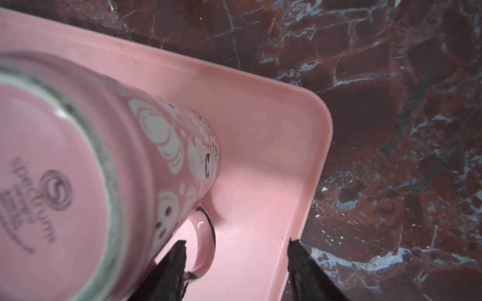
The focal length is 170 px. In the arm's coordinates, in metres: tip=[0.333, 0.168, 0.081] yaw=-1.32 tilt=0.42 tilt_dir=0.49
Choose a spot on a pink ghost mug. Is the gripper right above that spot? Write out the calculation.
Pink ghost mug: at (108, 189)
Spot straight below the gripper: (243, 203)
Error right in the picture ≈ -0.031 m
Error up in the picture ≈ 0.043 m
Picture right, in the arm's axes = (cos(yaw), sin(yaw)) = (cos(-1.32), sin(-1.32)) = (0.248, -0.969)
Picture up, in the arm's axes = (-sin(yaw), cos(yaw)) = (0.969, 0.248)
Move = error right · picture right + error up · picture up = -0.031 · (0.248, -0.969) + 0.043 · (0.969, 0.248) = (0.034, 0.041) m
Target = tip + move = (0.333, 0.168) + (0.034, 0.041) = (0.367, 0.209) m
Length of the move = √(0.034² + 0.041²) = 0.053 m
Lined up (within 0.02 m)? 0.053 ≥ 0.02, so no
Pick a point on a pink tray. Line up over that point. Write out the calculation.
Pink tray: at (270, 120)
Spot straight below the gripper: (243, 203)
Error right in the picture ≈ 0.023 m
Error up in the picture ≈ 0.075 m
Picture right, in the arm's axes = (cos(yaw), sin(yaw)) = (cos(-1.32), sin(-1.32)) = (0.248, -0.969)
Picture up, in the arm's axes = (-sin(yaw), cos(yaw)) = (0.969, 0.248)
Move = error right · picture right + error up · picture up = 0.023 · (0.248, -0.969) + 0.075 · (0.969, 0.248) = (0.078, -0.004) m
Target = tip + move = (0.333, 0.168) + (0.078, -0.004) = (0.411, 0.164) m
Length of the move = √(0.078² + (-0.004)²) = 0.078 m
Lined up to begin with (within 0.02 m)? 0.078 ≥ 0.02, so no
